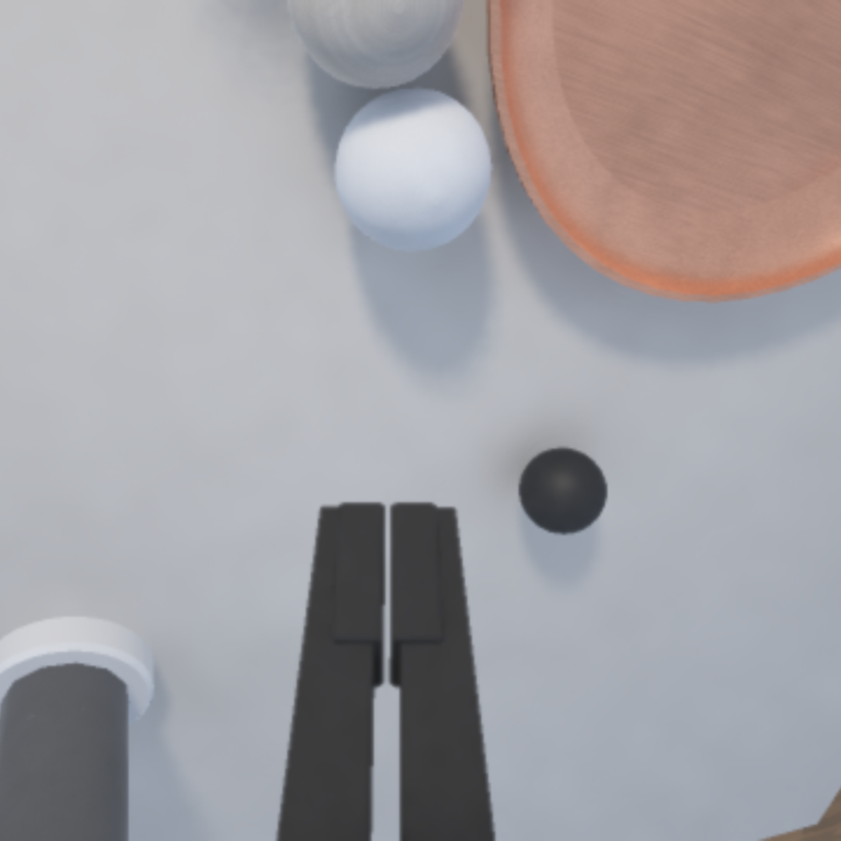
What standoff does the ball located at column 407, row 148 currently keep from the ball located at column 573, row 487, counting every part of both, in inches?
5.9in

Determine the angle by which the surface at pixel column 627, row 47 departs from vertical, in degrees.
90 deg

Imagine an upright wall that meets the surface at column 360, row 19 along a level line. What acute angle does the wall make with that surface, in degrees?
66 deg

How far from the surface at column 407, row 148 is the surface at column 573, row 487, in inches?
8.0in

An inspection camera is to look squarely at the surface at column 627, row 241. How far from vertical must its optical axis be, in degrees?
31 deg

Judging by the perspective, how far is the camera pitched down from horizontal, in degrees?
50 deg

